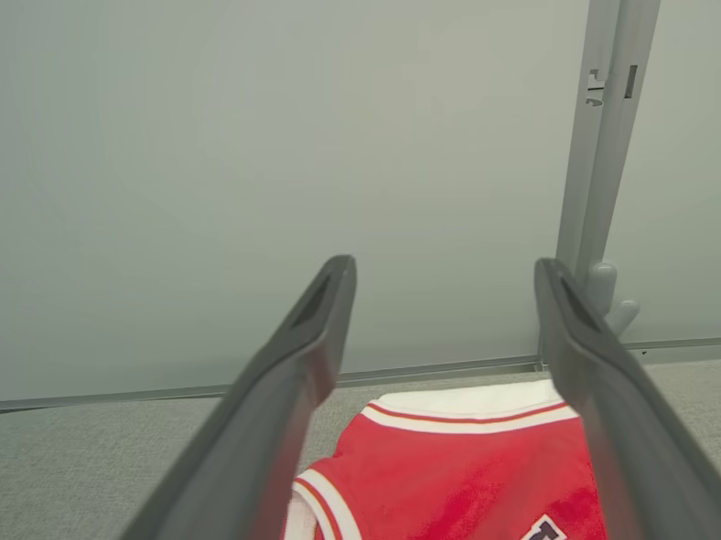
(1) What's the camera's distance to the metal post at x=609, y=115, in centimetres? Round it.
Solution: The camera is separated from the metal post at x=609, y=115 by 44 cm.
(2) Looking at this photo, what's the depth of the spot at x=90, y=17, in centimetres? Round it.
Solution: From the lens, the spot at x=90, y=17 is about 44 cm away.
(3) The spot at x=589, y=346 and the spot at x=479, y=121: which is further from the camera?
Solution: From the camera's viewpoint, the farther of the spot at x=589, y=346 and the spot at x=479, y=121 is the spot at x=479, y=121.
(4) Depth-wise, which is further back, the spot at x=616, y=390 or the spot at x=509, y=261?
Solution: Between the spot at x=616, y=390 and the spot at x=509, y=261, the one lying at greater depth is the spot at x=509, y=261.
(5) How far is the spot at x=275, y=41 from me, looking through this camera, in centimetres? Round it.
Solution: Relative to the camera, the spot at x=275, y=41 sits at a depth of 43 cm.
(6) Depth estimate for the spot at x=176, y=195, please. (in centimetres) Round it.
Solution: From the lens, the spot at x=176, y=195 is about 54 cm away.
